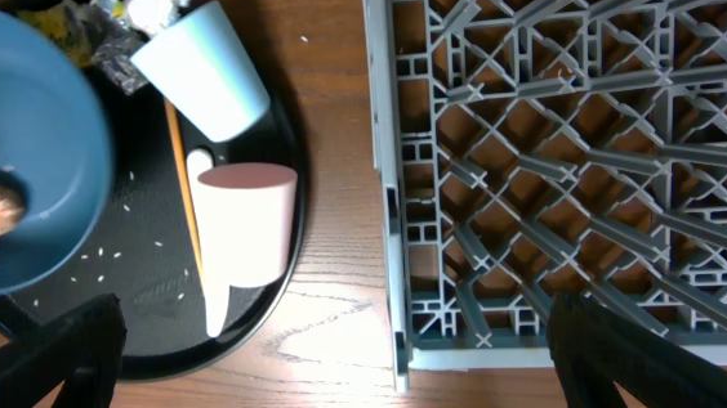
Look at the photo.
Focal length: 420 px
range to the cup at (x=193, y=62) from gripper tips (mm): 254
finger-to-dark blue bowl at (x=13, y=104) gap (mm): 394
